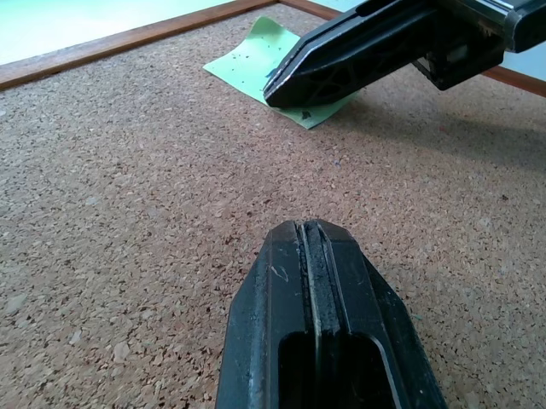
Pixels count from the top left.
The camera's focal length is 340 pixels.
Is the surface at column 90, row 382 farther from the camera than the surface at column 165, row 195?
Answer: Nope.
Find the distance between the surface at column 266, row 112 and the camera. Tell me briefly.
Answer: The surface at column 266, row 112 is at a depth of 16.5 cm.
Am I right that the surface at column 403, row 127 is closer to the camera than the surface at column 66, row 338, or not?
Answer: Nope.
